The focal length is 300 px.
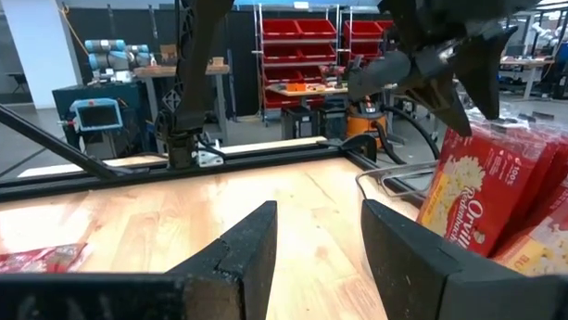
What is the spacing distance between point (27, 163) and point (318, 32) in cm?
382.2

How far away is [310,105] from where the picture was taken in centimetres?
326.8

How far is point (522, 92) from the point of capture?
17.168 ft

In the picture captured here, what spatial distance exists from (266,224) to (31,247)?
1.568ft

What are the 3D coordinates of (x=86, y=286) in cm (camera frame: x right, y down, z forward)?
(-2.3, 1.5, 3.5)

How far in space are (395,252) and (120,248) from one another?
1.367 feet

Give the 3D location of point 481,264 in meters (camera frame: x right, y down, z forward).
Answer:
(0.040, 0.021, 0.060)

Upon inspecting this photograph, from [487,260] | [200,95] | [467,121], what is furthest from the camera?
[200,95]

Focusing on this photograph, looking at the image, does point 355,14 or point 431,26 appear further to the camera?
point 355,14

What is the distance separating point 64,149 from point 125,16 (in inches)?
158.18

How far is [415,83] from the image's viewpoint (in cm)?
23.6

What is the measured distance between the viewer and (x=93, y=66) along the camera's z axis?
2.361 m

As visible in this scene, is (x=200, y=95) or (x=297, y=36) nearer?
(x=200, y=95)

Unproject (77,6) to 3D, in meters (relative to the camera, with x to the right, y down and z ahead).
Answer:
(-2.580, -1.921, 3.757)

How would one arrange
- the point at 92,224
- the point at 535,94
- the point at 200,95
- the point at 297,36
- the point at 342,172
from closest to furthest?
the point at 92,224 < the point at 200,95 < the point at 342,172 < the point at 297,36 < the point at 535,94

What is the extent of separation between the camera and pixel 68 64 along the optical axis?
4.236 meters

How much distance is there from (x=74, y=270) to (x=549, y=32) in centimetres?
660.7

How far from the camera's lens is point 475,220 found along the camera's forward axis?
0.911ft

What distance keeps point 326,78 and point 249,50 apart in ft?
4.748

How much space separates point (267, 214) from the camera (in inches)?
3.57

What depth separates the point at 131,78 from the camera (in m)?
2.437

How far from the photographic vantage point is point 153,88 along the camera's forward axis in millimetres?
2500
